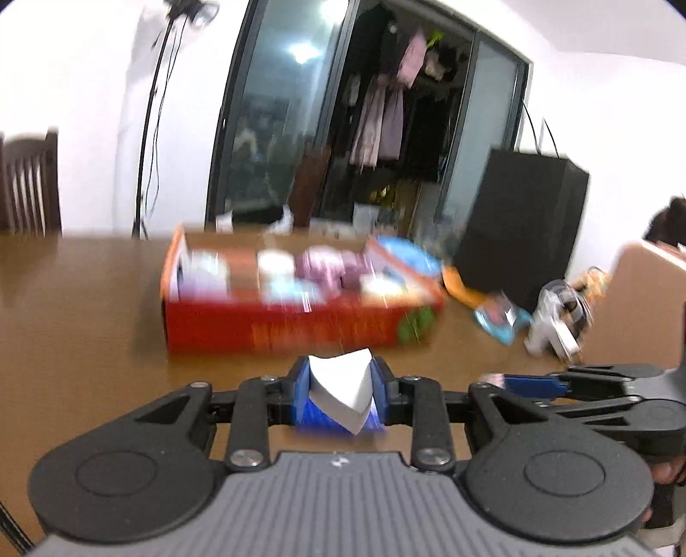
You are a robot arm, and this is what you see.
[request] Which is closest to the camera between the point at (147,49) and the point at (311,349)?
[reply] The point at (311,349).
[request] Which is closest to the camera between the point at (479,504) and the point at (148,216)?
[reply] The point at (479,504).
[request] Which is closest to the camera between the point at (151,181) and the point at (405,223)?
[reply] The point at (151,181).
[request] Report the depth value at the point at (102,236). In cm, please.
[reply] 49.8 centimeters.
